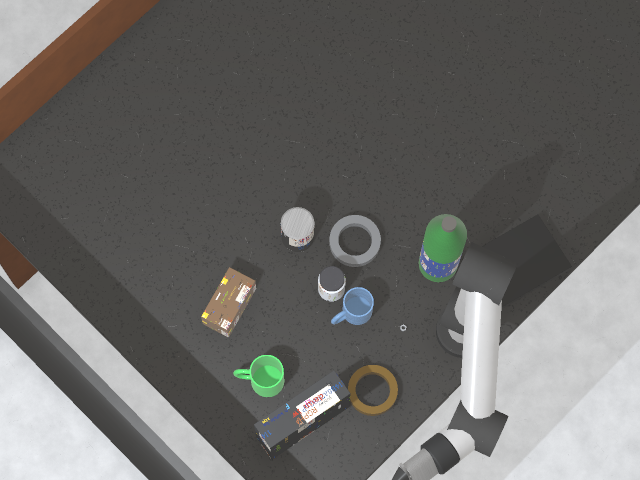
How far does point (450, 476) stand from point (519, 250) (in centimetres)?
101.7

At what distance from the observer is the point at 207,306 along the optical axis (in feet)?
12.015

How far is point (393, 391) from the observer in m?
3.661

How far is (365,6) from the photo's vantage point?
3941mm

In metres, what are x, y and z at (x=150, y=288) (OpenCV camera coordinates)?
(-0.378, 0.108, 3.747)

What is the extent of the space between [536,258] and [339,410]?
22.10 inches

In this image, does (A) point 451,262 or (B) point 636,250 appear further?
(B) point 636,250

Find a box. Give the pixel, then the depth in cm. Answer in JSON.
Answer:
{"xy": [302, 414], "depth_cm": 350.8}

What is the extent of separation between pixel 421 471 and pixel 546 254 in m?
0.690

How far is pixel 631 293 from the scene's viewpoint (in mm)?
4700

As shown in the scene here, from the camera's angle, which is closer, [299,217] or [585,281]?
[299,217]

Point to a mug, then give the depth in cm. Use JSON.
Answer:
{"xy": [356, 307], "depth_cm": 373.4}

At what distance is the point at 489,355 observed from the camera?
3280mm

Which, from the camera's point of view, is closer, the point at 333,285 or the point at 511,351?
the point at 333,285

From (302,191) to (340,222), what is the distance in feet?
0.394

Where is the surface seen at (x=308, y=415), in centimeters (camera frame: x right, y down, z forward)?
(-2.4, 36.7, 350.7)

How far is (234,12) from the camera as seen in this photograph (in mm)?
3935

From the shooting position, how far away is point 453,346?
12.069ft

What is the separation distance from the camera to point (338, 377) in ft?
11.582
